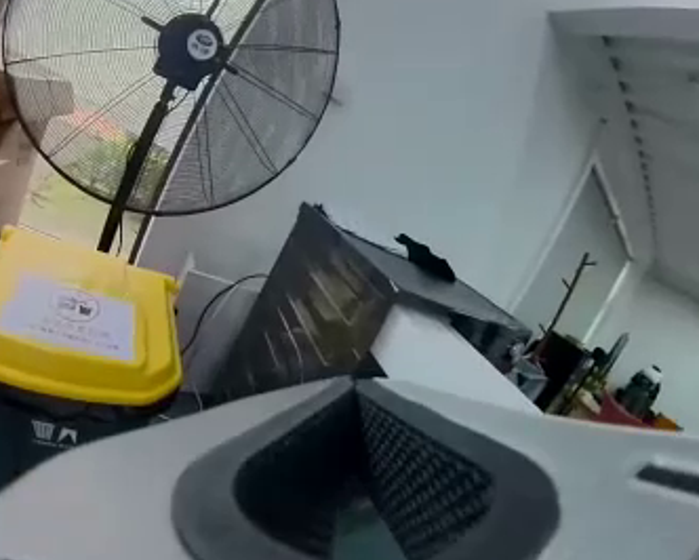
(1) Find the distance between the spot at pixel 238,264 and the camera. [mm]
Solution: 1145
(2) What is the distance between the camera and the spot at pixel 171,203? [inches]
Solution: 28.2
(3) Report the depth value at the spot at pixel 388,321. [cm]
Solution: 53.7
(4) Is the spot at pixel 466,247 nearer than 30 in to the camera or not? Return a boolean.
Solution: false
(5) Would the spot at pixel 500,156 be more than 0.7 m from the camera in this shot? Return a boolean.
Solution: true
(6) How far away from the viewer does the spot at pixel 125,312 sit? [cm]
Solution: 51.6
